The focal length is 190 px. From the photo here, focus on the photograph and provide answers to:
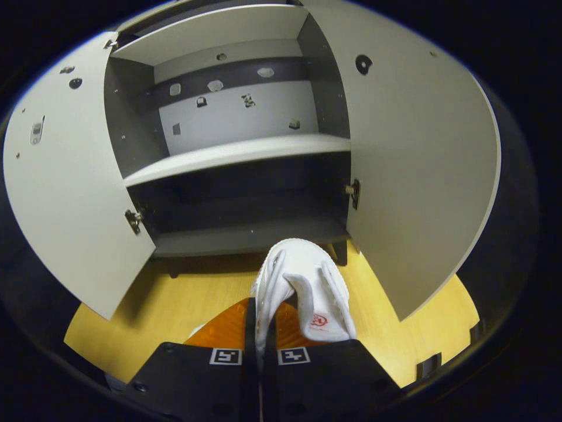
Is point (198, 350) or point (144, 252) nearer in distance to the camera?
point (198, 350)

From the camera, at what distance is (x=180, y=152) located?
536 mm

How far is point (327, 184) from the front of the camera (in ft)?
1.622

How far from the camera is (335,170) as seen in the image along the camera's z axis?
417 mm

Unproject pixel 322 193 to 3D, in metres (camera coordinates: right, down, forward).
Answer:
(0.126, -0.058, 0.549)

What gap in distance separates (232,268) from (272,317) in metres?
0.409

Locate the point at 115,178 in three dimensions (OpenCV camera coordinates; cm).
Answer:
(-33.1, -7.9, 26.4)

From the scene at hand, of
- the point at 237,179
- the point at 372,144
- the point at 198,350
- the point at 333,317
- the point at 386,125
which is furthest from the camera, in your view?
the point at 237,179

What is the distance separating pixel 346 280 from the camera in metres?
0.408

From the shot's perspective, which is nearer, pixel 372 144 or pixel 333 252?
pixel 372 144

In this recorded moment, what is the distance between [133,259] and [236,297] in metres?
0.255

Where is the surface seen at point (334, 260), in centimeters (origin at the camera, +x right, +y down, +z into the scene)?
(14.6, 14.8, 47.4)

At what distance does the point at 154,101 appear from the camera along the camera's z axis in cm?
41.0

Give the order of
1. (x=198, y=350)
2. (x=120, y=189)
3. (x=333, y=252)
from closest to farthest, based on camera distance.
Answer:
(x=198, y=350)
(x=120, y=189)
(x=333, y=252)

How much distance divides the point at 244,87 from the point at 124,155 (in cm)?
40.6

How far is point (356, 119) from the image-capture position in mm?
251

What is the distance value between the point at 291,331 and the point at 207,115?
62.1cm

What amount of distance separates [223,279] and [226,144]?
0.437 m

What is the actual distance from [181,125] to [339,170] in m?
0.505

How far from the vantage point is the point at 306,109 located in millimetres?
501

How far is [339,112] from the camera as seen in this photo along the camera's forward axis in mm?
339

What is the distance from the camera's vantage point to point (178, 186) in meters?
0.572

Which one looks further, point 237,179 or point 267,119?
point 237,179
